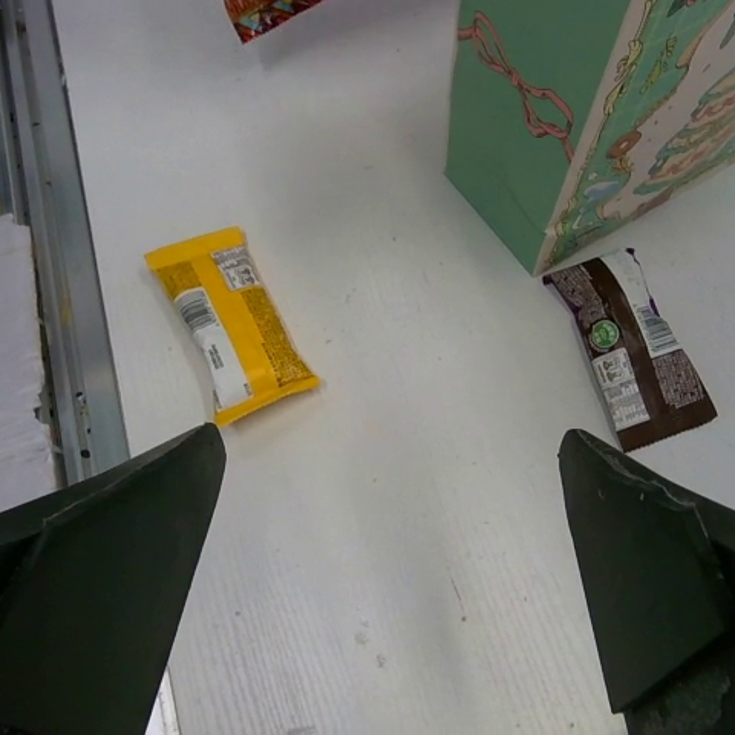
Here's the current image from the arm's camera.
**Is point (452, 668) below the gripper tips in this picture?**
Yes

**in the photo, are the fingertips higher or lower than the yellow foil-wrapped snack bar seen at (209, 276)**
Lower

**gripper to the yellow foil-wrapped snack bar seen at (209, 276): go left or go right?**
Left

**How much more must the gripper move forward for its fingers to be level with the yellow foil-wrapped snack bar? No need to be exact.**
212 millimetres

